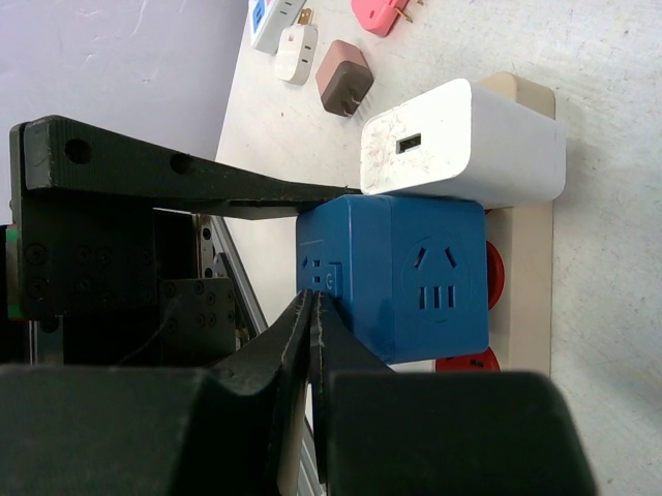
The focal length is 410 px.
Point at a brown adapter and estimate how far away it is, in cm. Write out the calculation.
Location: (343, 76)
Edges: (327, 110), (359, 49)
Span in pixels = sqrt((359 - 327)^2 + (110 - 49)^2) = 69 px
True span: about 5.5 cm
Depth = focal length * true span / span in pixels = 410 * 5.5 / 69 = 32.7 cm
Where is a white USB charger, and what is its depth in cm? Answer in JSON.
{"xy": [265, 25], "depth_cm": 46.1}
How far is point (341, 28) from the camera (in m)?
0.364
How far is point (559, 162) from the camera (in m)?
0.147
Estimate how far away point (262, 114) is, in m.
0.533
